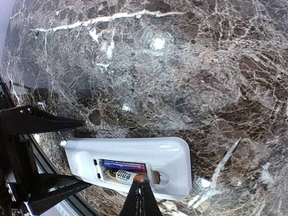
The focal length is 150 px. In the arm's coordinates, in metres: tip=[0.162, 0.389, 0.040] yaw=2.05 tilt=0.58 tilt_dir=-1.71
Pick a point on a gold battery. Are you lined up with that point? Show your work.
Gold battery: at (121, 175)
Going straight down, the gripper lands at: (147, 179)
Offset right in the picture ~ -0.021 m
Offset up in the picture ~ -0.003 m
Picture right, in the arm's axes = (cos(yaw), sin(yaw)) = (cos(2.05), sin(2.05)) = (-0.461, 0.887)
Picture up, in the arm's axes = (-sin(yaw), cos(yaw)) = (-0.887, -0.461)
Move = offset right * picture right + offset up * picture up = -0.021 * (-0.461, 0.887) + (-0.003) * (-0.887, -0.461) = (0.012, -0.017) m
Goal = tip + move = (0.162, 0.389) + (0.012, -0.017) = (0.174, 0.372) m
Length of the move = sqrt(0.012**2 + (-0.017)**2) = 0.021 m
Lined up (within 0.02 m)? 0.021 >= 0.02, so no
